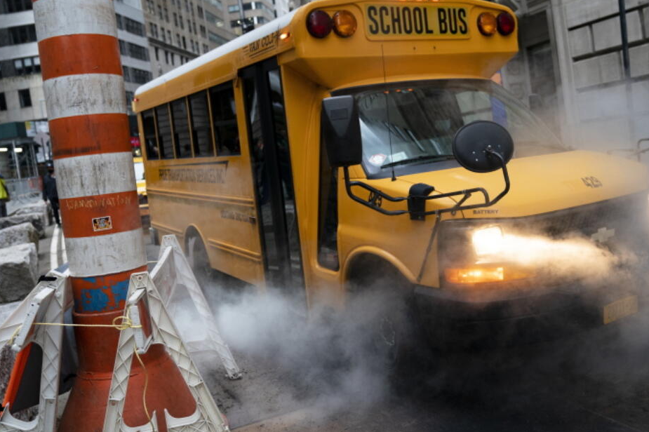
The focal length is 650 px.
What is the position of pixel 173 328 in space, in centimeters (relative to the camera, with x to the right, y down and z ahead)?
(-82, 61, 363)

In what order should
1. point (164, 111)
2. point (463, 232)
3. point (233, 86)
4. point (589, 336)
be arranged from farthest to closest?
point (164, 111) > point (233, 86) > point (589, 336) > point (463, 232)

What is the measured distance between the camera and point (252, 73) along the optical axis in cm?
549

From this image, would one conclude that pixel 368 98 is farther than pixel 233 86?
No

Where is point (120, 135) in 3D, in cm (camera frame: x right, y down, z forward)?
(-118, -47, 384)

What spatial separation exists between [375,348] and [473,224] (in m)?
1.35

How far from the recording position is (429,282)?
3.67m

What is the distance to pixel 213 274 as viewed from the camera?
314 inches

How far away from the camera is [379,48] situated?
15.2 ft

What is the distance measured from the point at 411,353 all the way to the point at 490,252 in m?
0.98

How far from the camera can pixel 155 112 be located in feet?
27.5

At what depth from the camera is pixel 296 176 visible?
4.97 m

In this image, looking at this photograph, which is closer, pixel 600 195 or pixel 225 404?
pixel 600 195

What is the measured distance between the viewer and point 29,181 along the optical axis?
39.0 meters

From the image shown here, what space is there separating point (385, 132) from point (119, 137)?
171 cm

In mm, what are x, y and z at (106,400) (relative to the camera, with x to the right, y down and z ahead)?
(-1219, 1033, 3750)

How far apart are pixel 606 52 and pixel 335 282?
370 inches

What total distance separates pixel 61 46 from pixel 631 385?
3.90 metres

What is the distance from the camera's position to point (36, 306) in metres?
3.63

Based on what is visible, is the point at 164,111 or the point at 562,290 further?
the point at 164,111

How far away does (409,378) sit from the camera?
4.46m

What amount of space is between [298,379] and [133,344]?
5.47ft

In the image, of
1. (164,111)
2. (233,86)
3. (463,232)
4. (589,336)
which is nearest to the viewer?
(463,232)
